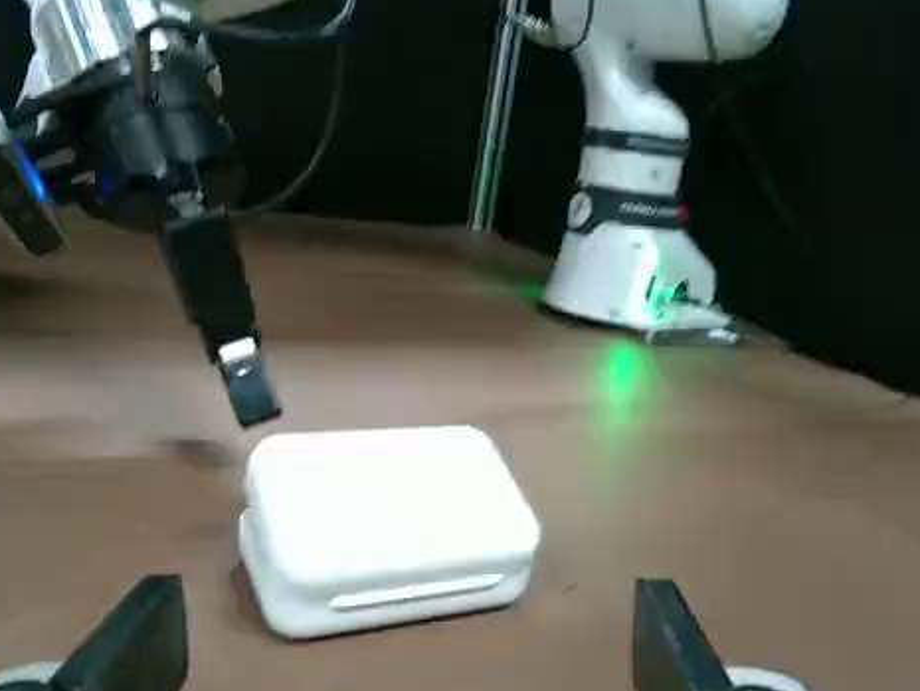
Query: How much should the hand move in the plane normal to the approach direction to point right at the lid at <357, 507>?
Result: left by 3.0 centimeters, down by 2.9 centimeters
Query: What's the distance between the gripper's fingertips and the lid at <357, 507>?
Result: 13.5 centimeters
